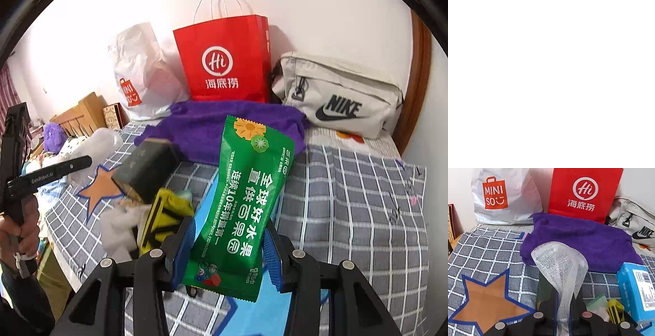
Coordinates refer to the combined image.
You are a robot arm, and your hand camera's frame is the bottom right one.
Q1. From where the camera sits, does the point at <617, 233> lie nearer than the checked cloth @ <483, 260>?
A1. no

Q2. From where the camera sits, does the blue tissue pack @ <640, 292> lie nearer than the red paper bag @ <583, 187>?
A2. yes

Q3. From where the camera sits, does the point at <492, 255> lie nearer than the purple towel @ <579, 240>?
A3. yes

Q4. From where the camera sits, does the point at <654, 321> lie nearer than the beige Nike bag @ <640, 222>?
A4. yes

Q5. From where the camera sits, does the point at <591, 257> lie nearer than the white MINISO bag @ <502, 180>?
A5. no

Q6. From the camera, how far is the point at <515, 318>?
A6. 8.2 in

